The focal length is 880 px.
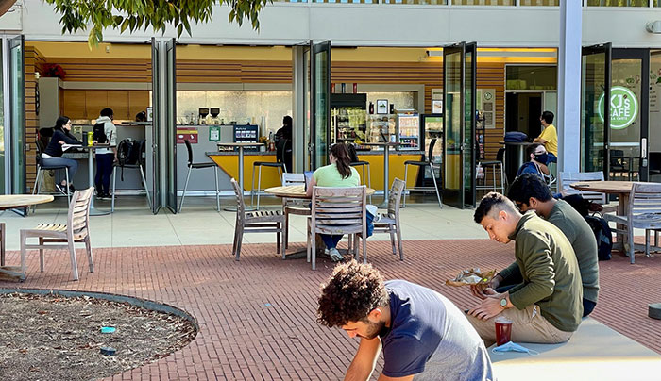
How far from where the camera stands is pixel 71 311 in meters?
6.63

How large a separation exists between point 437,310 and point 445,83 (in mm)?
12734

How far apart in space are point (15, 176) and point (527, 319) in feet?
34.8

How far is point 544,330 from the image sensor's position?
166 inches

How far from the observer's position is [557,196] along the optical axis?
846cm

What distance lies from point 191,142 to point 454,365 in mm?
14399

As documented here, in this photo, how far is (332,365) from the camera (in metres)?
5.02

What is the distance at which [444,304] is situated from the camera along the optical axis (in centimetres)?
279

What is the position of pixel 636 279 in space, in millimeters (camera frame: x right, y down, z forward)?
(2732, 796, 7812)

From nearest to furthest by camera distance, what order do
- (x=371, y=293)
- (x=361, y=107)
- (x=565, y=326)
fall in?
(x=371, y=293) < (x=565, y=326) < (x=361, y=107)

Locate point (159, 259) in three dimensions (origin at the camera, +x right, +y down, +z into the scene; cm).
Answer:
(-177, 72, 905)

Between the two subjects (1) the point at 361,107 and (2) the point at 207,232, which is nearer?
(2) the point at 207,232

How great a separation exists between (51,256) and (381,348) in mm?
6971

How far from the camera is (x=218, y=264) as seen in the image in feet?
28.6

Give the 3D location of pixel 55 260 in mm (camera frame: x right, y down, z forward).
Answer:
(-2824, 722, 8992)

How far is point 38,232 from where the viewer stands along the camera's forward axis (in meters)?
7.79

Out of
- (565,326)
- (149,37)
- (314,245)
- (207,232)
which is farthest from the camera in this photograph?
(149,37)

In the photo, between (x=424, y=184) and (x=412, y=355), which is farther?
(x=424, y=184)

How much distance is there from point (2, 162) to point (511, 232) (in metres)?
10.8

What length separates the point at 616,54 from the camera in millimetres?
15094

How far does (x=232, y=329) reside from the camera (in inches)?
234

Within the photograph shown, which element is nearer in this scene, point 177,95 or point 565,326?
point 565,326

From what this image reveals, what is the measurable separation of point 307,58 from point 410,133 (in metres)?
3.56
